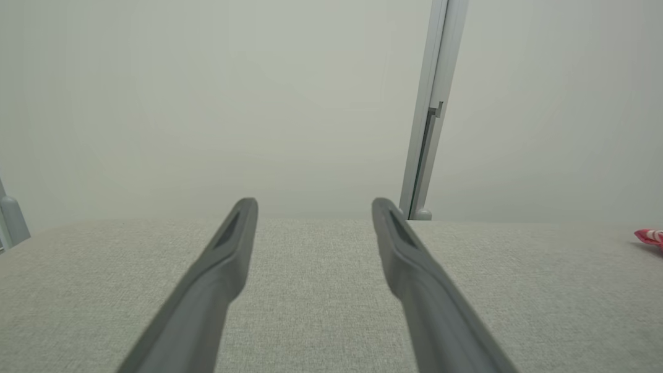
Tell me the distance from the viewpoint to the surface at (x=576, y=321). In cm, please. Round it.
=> The camera is 28 centimetres from the surface at (x=576, y=321).
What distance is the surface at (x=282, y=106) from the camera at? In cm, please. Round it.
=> 66 centimetres or so.
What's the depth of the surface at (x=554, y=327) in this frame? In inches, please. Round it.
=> 11 inches or so.
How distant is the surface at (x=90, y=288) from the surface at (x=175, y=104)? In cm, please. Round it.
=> Roughly 47 centimetres.
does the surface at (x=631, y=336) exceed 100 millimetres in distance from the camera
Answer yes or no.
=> yes
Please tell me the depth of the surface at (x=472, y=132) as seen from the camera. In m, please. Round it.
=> Somewhere near 0.71 metres.
